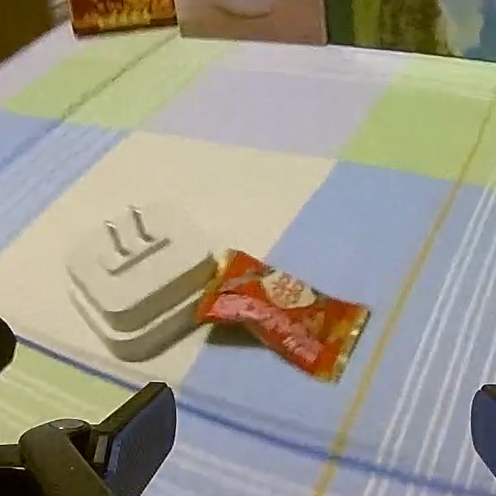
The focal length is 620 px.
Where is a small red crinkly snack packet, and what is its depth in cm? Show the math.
Location: (288, 312)
Edge pixels: (213, 280), (354, 349)
Apparent span = √((354 − 213)² + (349 − 280)²) = 157 px
True span ≈ 6.5 cm
Depth = focal length × true span / apparent span = 620 × 6.5 / 157 = 25.7 cm
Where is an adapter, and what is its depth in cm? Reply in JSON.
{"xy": [139, 291], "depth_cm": 24.8}
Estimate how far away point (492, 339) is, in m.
0.25
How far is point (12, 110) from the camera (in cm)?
44.2
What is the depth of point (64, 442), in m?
0.08
